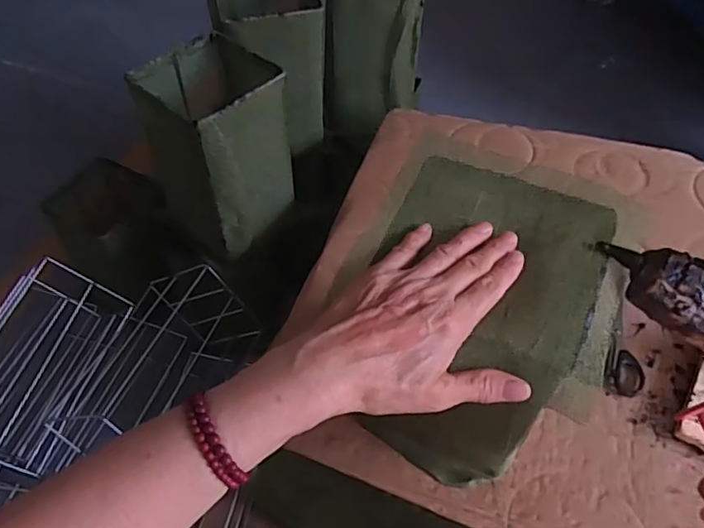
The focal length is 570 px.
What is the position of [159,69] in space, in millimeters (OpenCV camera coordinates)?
(-242, -245, 705)

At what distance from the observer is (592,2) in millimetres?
1752

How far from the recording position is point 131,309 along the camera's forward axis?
2.680 ft

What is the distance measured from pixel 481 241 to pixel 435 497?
0.904 feet

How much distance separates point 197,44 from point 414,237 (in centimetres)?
49.3

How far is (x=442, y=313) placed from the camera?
13.57 inches

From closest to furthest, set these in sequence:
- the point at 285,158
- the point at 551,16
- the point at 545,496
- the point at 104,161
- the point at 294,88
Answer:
the point at 545,496 < the point at 285,158 < the point at 294,88 < the point at 104,161 < the point at 551,16

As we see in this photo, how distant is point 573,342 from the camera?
14.06 inches

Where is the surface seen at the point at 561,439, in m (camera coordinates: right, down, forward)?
(0.205, 0.172, 0.577)

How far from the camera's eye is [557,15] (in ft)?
6.134

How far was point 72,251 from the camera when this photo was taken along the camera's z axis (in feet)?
3.151

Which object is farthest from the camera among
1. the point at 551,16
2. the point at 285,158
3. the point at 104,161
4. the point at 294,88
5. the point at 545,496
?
the point at 551,16

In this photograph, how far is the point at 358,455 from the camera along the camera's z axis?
57.0cm

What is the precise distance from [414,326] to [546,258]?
117 millimetres

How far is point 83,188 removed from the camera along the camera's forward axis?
3.148 feet

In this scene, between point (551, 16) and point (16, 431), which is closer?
point (16, 431)

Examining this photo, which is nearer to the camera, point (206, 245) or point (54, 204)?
point (206, 245)

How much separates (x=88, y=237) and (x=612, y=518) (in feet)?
2.849

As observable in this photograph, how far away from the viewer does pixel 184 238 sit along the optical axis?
0.839 meters

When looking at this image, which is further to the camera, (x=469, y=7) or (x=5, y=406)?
(x=469, y=7)

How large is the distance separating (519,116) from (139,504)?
4.739ft

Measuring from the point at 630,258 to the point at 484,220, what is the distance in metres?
0.098

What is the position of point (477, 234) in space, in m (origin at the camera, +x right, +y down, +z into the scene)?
(0.086, -0.020, 0.399)
